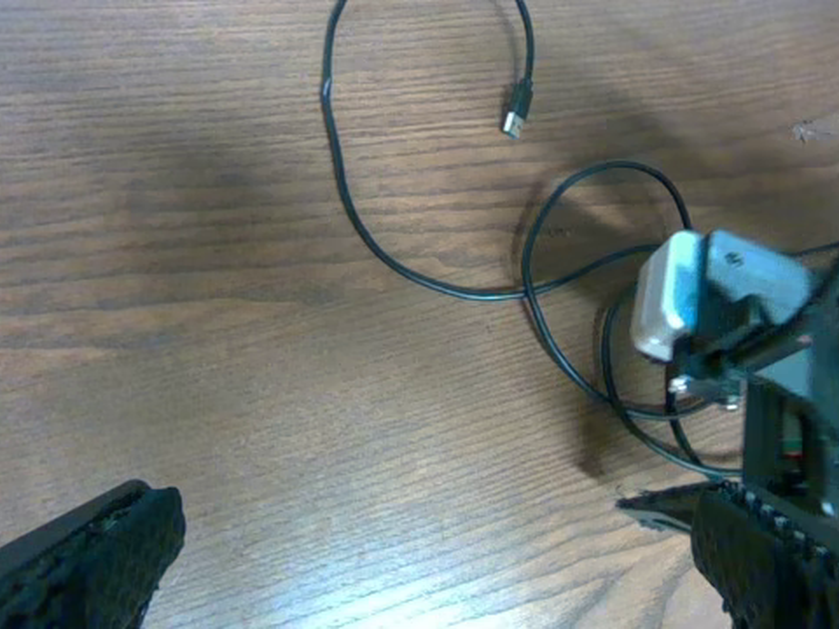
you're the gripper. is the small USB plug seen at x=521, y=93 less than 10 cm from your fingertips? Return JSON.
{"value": false}
